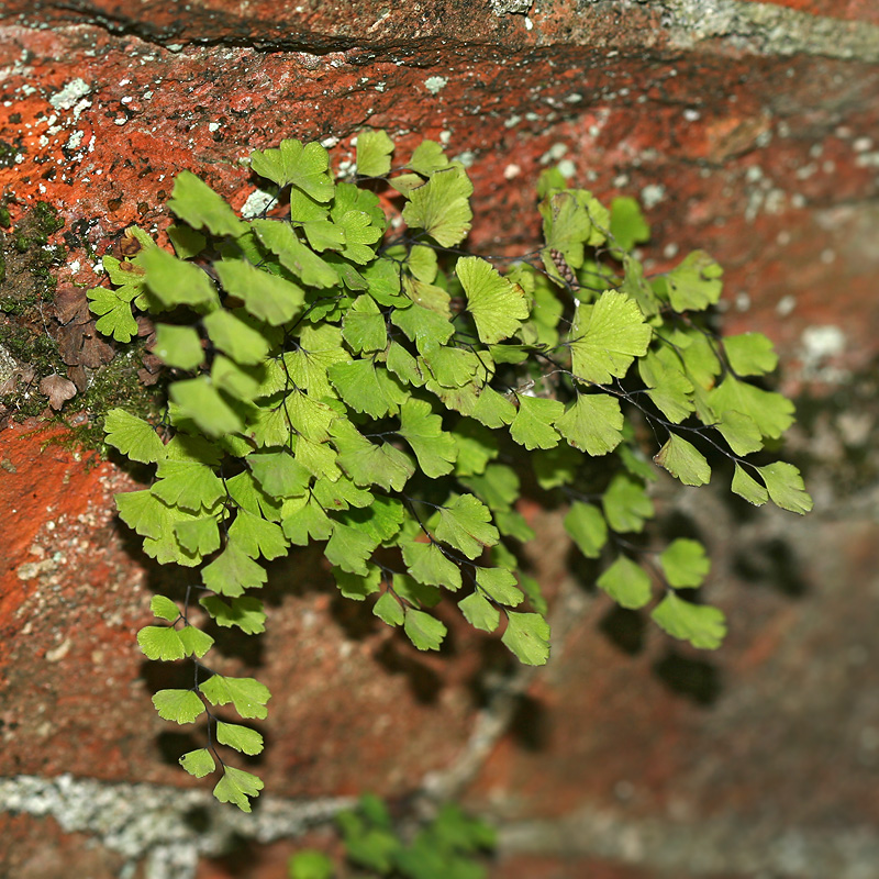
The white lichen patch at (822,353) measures 0.3 inches across.
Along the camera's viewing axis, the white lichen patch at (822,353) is 8.4 inches out.
